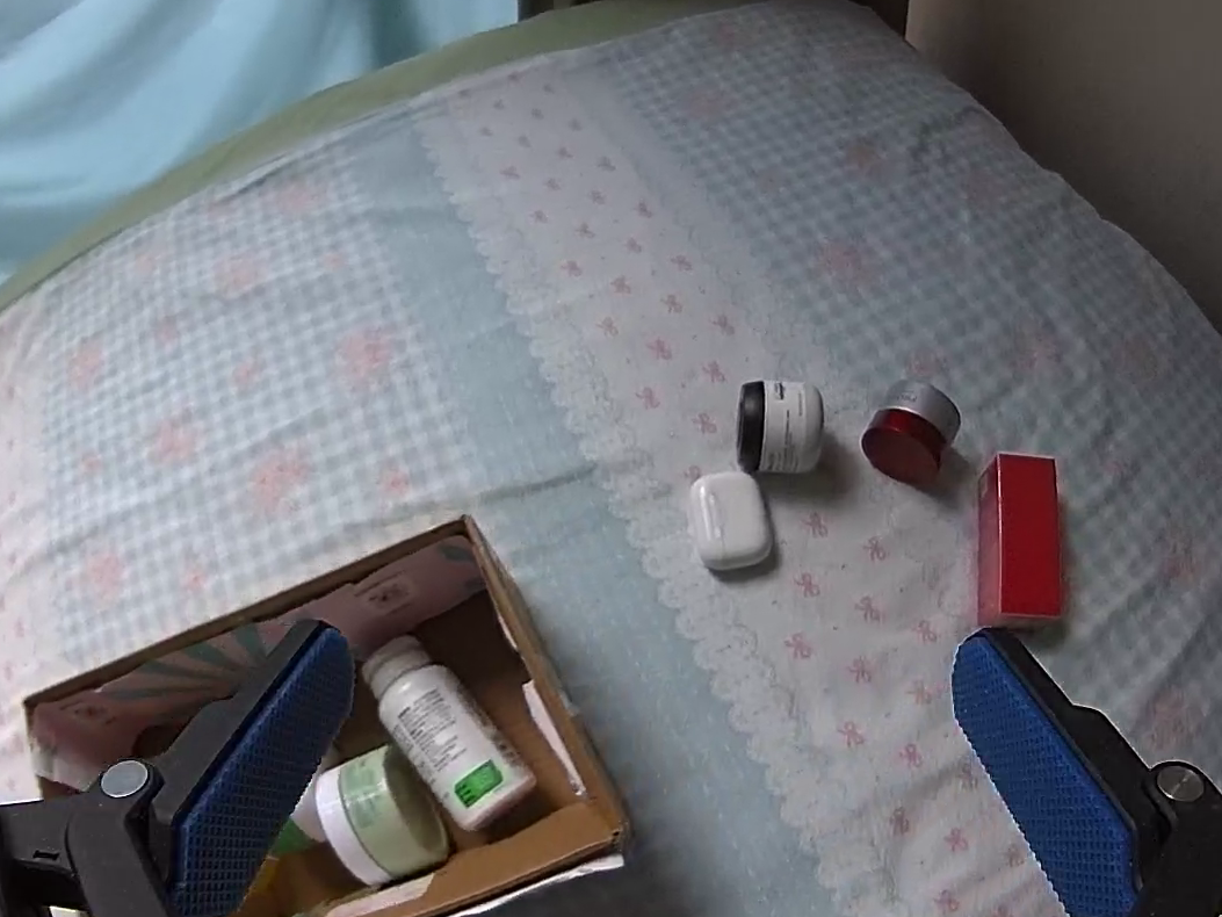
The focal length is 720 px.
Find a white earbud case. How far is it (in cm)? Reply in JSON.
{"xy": [730, 520], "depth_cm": 40.7}
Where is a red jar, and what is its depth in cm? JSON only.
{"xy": [910, 433], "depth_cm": 39.8}
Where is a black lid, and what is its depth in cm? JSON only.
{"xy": [751, 428], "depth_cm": 40.5}
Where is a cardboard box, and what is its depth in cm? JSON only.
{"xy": [556, 727], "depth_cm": 29.1}
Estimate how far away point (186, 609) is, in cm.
39.0
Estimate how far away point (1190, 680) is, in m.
0.349
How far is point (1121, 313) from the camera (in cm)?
48.4
